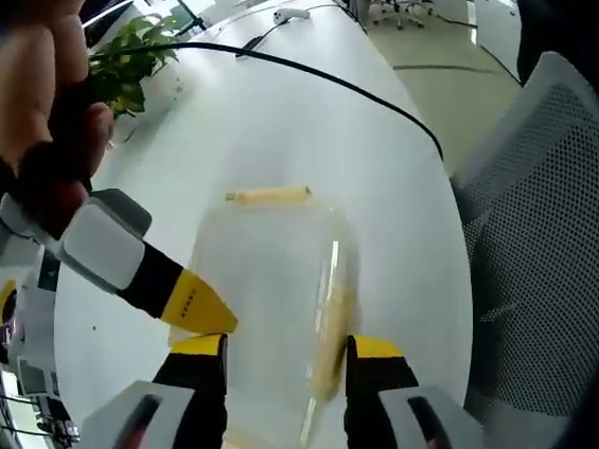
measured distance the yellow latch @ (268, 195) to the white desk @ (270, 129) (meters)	0.110
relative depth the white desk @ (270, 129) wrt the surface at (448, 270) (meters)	0.136
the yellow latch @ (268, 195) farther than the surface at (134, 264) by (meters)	0.182
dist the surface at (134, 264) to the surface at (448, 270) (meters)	0.212
